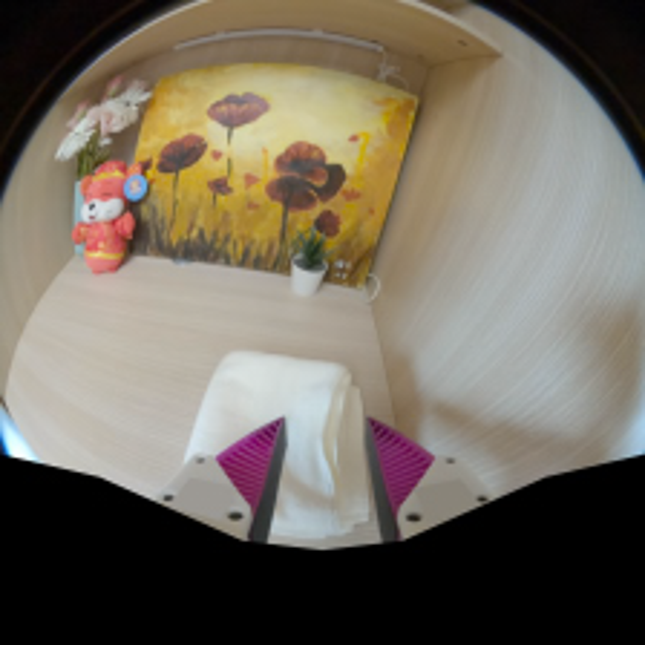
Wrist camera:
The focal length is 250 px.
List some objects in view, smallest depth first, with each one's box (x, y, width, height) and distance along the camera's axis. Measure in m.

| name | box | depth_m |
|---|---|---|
| yellow poppy flower painting | [132, 63, 286, 225] | 0.332 |
| small potted plant | [291, 227, 40, 70] | 0.397 |

